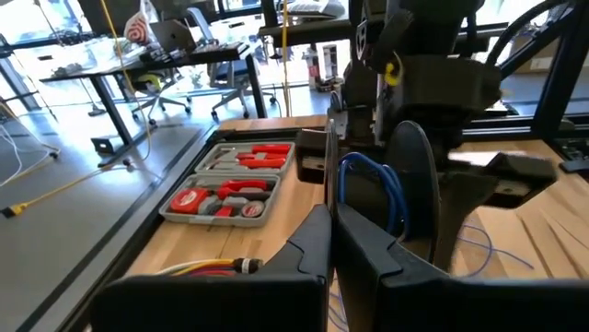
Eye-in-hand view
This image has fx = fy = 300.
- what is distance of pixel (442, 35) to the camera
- 21.7 cm.
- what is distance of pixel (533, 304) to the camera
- 3.4 cm.
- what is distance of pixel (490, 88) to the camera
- 18.2 cm.
